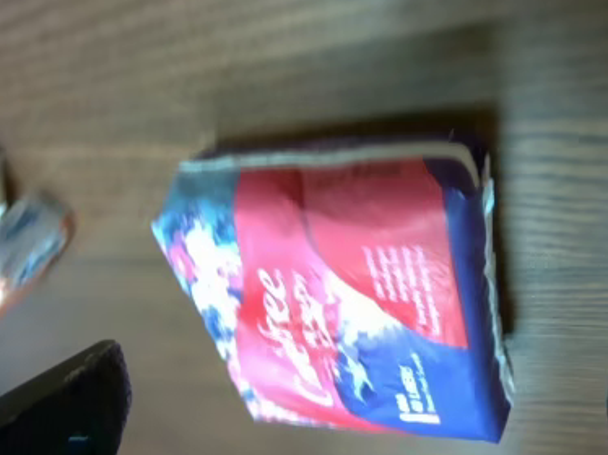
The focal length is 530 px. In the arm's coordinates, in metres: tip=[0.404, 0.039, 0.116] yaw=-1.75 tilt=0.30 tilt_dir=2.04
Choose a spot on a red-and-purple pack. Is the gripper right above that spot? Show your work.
Red-and-purple pack: at (322, 236)
Going straight down, the gripper lands at: (447, 91)
Gap right in the picture: about -0.031 m
Gap up in the picture: about -0.030 m
Picture right, in the arm's axes = (cos(yaw), sin(yaw)) = (cos(-1.75), sin(-1.75)) = (-0.178, -0.984)
Picture up, in the arm's axes = (-sin(yaw), cos(yaw)) = (0.984, -0.178)
Move = gap right * picture right + gap up * picture up = -0.031 * (-0.178, -0.984) + (-0.030) * (0.984, -0.178) = (-0.024, 0.036) m
Goal = tip + move = (0.404, 0.039) + (-0.024, 0.036) = (0.380, 0.075) m
Distance to move = sqrt((-0.024)^2 + 0.036^2) = 0.043 m
Lined up (within 0.02 m)? 0.043 >= 0.02, so no
